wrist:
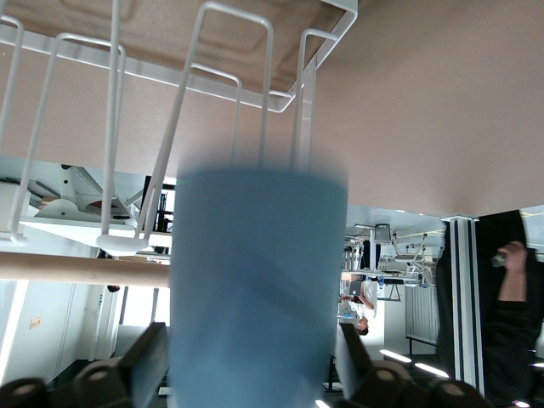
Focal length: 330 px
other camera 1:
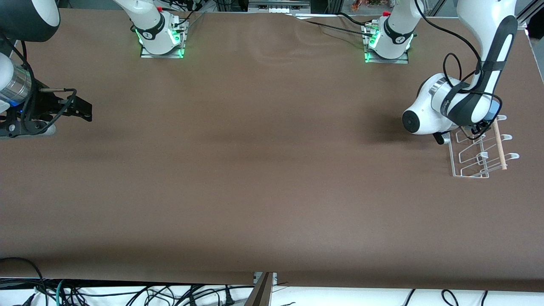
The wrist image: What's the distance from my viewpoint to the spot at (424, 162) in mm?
429

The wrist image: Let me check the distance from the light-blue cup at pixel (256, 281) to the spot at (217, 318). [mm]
18

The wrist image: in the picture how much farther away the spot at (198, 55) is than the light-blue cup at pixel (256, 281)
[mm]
136

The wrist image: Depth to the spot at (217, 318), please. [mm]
106

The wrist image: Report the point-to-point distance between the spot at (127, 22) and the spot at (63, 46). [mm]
70

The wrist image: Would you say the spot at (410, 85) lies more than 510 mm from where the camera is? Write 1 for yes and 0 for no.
0

